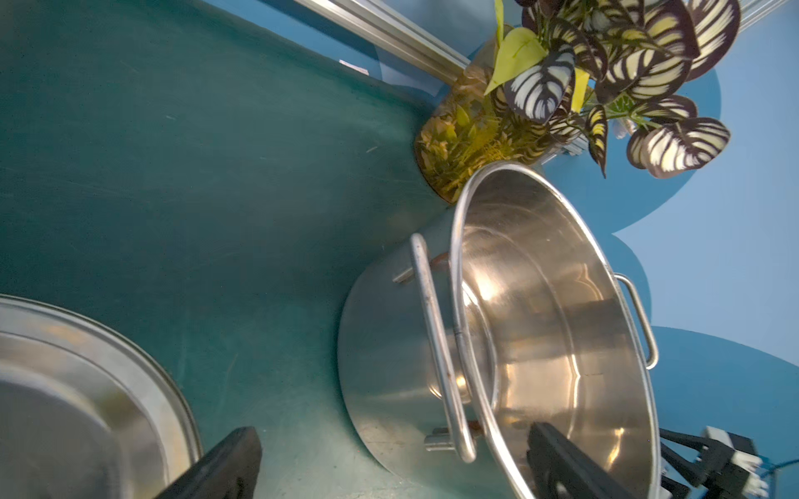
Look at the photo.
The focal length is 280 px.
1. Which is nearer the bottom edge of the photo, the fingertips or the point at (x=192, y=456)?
the point at (x=192, y=456)
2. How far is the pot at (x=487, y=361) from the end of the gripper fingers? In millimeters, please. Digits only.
315
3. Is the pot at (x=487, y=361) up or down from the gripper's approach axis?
down
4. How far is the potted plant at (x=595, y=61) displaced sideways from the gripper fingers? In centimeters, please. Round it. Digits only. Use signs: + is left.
-15
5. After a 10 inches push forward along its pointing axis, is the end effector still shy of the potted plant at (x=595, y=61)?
no
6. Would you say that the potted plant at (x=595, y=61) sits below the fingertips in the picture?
no
